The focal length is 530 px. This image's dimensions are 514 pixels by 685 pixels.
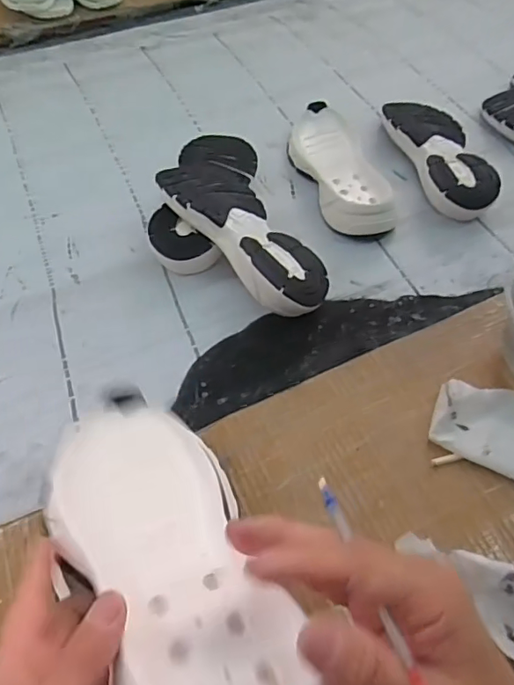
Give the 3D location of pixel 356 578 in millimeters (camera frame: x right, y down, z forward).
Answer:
(37, 87, 198)

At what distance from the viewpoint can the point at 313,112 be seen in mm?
742

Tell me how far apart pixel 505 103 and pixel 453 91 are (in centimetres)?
9.7

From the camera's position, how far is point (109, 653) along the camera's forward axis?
0.695 feet

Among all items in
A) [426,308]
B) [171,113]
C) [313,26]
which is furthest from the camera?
[313,26]

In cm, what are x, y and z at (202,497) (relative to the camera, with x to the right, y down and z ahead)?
(-3.3, 9.4, 32.9)

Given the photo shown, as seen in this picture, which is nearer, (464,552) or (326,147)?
(464,552)

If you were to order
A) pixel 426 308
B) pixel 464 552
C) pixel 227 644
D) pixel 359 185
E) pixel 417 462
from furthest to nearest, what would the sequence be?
1. pixel 359 185
2. pixel 426 308
3. pixel 417 462
4. pixel 464 552
5. pixel 227 644

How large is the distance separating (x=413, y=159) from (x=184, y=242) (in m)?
0.335

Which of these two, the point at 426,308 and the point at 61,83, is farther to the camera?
the point at 61,83

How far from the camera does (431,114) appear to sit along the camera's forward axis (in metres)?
0.726

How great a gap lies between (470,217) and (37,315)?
1.692 feet

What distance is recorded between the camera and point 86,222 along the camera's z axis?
0.650 metres

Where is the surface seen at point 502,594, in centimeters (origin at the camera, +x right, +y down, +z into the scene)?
(17.0, 17.4, 37.1)

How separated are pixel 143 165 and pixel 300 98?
275mm

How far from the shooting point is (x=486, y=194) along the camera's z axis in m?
0.609

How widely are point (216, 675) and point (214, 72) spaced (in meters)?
0.858

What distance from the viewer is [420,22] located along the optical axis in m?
0.896

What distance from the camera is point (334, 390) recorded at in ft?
1.536

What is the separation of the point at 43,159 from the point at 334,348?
492 mm

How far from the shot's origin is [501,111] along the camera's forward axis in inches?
28.49

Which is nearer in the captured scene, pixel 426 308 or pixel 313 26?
pixel 426 308

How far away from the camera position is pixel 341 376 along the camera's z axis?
477 millimetres
